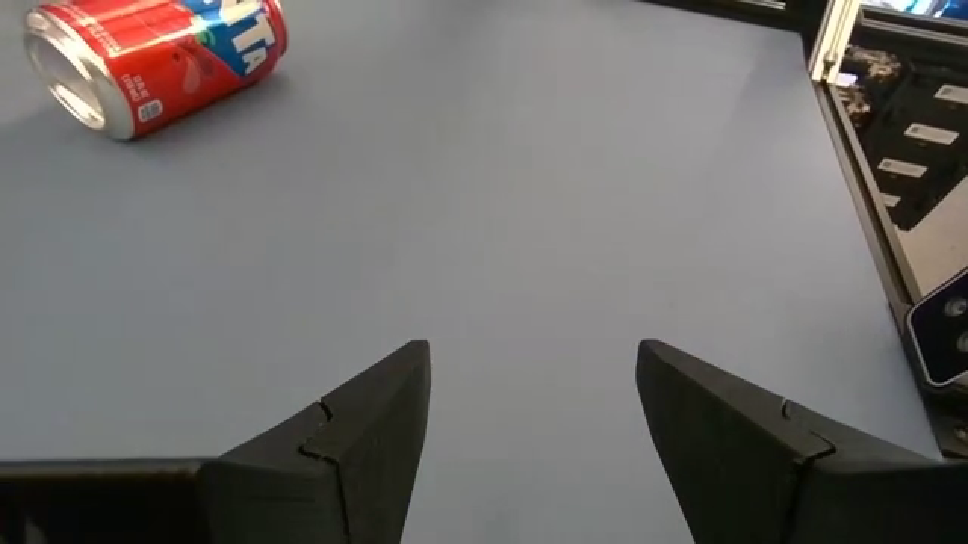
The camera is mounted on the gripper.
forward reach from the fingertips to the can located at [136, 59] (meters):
0.180
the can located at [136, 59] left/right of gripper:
left
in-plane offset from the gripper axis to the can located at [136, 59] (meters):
left 0.195, up 0.077
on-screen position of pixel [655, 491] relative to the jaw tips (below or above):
below
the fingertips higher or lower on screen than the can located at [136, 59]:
lower
